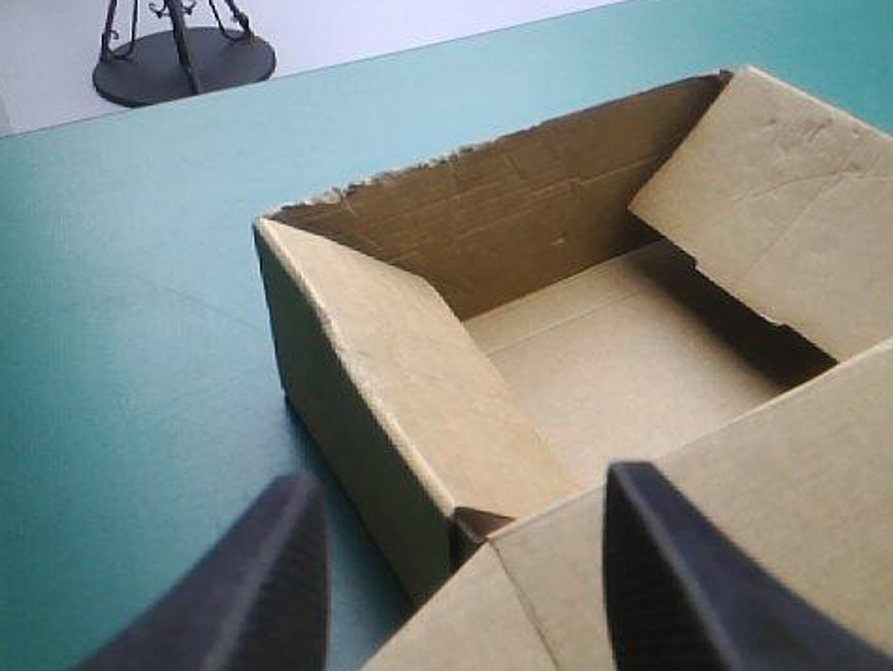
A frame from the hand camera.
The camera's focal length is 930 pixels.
Question: Camera view: the box seen at 520,311 left or right of the gripper?
Answer: right

